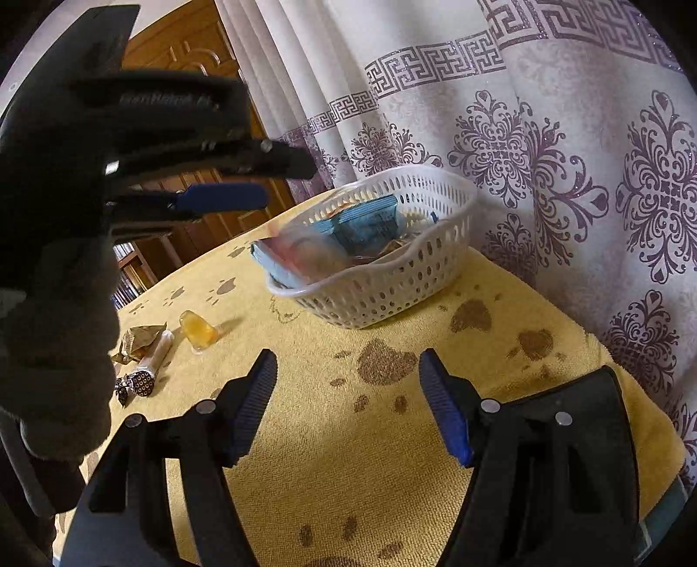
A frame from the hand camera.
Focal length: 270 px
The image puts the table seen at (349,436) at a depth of 14.2 cm.
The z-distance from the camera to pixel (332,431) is 14.8 cm.
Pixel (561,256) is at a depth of 13.7 cm.
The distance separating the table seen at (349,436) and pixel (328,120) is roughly 73.4 cm.
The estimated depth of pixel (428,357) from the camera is 10.8 cm.
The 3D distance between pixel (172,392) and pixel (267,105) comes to 105.3 cm.
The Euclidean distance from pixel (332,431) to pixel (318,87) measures 75.9 cm.
